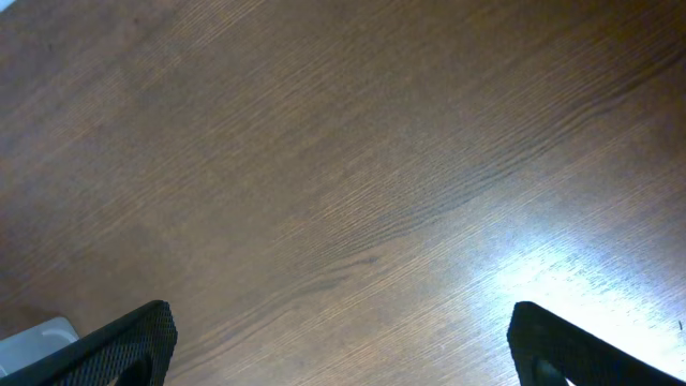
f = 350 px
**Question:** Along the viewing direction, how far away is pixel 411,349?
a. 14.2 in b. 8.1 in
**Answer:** a.

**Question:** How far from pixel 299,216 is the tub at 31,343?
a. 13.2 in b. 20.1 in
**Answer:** a.

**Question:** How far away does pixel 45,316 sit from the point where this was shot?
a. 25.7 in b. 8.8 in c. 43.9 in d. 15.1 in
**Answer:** d.

